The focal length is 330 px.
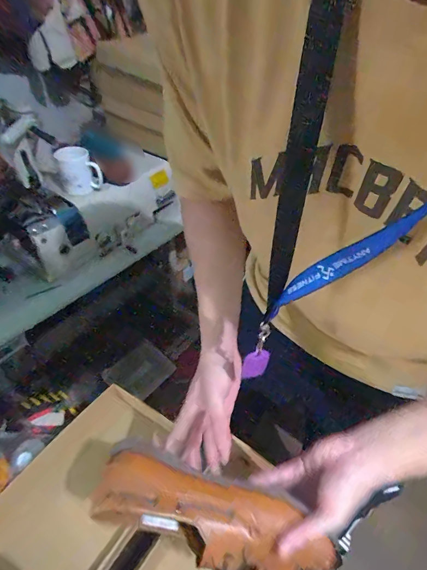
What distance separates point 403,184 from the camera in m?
0.223

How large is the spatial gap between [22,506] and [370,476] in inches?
21.70

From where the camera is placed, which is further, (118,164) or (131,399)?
(118,164)

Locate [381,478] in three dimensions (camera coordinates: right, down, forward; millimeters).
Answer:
(183, 210, 359)

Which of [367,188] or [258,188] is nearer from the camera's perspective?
[367,188]

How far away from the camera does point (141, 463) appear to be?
371 mm

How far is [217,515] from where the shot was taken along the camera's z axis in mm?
351

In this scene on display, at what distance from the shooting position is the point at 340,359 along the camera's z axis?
519 mm

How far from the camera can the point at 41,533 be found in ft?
1.812

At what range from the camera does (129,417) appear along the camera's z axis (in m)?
0.706

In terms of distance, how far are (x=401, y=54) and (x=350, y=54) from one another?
0.087ft

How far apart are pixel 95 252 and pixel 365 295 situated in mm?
678

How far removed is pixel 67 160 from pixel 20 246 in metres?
0.243

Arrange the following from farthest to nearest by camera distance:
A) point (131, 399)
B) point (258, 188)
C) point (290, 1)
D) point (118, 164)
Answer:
point (118, 164), point (131, 399), point (258, 188), point (290, 1)

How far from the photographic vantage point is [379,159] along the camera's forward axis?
22.2 cm

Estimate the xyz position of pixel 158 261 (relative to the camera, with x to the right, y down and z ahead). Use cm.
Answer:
(-17.7, -7.6, 105.6)

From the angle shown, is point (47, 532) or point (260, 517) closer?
point (260, 517)

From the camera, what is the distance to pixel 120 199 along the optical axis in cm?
88.6

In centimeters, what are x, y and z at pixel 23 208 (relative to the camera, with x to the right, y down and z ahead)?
(-41.6, -16.8, 72.3)

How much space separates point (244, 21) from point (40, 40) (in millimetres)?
1059

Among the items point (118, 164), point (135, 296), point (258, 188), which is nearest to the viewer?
point (258, 188)

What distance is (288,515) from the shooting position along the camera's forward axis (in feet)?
1.179
